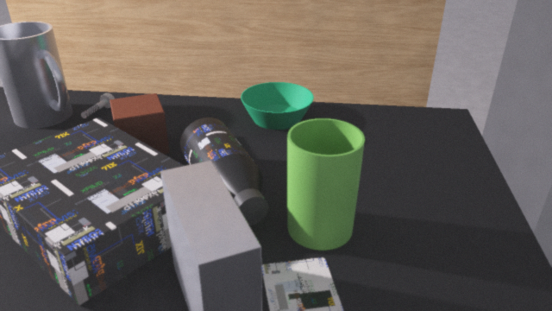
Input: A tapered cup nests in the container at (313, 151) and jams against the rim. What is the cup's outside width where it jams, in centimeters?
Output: 5.8
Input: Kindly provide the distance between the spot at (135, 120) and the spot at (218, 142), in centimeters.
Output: 11.0
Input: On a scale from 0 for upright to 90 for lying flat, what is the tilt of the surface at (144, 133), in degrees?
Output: 0
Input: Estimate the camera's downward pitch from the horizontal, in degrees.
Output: 32
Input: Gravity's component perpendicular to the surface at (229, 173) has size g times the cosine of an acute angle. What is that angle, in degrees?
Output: 34
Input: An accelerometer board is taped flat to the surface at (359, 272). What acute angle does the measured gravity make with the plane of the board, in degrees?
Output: 90
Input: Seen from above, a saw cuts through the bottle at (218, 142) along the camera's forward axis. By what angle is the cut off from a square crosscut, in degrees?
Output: 65
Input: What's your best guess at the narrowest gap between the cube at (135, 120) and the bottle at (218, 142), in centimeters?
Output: 3.5
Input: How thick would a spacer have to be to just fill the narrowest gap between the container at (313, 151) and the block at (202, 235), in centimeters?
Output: 6.5
